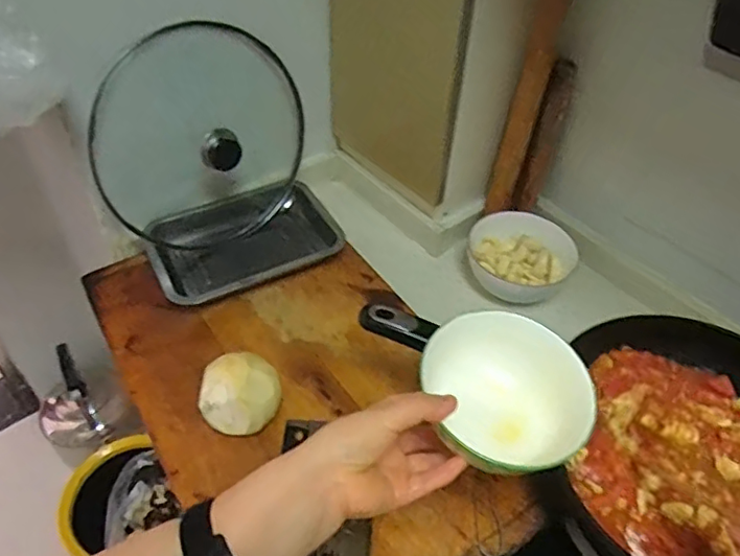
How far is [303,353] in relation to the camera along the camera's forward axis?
77.8cm

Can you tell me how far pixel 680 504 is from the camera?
0.584 m

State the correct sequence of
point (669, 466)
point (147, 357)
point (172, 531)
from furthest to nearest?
point (147, 357) → point (669, 466) → point (172, 531)

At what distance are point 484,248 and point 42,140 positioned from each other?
73.0 centimetres

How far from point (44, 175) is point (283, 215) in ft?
1.485

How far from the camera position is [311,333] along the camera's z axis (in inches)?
30.79

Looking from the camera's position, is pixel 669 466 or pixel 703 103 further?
pixel 703 103

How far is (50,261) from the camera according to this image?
1292mm

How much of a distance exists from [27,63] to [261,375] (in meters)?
0.394

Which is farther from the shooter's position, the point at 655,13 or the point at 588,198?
the point at 588,198

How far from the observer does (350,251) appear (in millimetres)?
884

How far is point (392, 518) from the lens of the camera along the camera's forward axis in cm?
61.3

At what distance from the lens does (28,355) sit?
149.8 centimetres

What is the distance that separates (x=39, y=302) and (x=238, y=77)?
0.807 m

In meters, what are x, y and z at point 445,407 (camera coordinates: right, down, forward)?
(0.054, 0.092, 0.429)

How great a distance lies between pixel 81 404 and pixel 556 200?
124.7 centimetres

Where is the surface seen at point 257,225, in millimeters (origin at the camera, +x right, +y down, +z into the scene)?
(-176, -83, 944)

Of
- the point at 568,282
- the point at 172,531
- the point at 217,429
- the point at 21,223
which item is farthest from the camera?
the point at 21,223

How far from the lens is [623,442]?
0.619 metres

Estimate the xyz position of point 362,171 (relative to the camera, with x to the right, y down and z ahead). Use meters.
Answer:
(-0.013, -0.179, 1.019)

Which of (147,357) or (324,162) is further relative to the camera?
(324,162)

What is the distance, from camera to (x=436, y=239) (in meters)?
0.954

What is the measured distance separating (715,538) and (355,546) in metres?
0.338
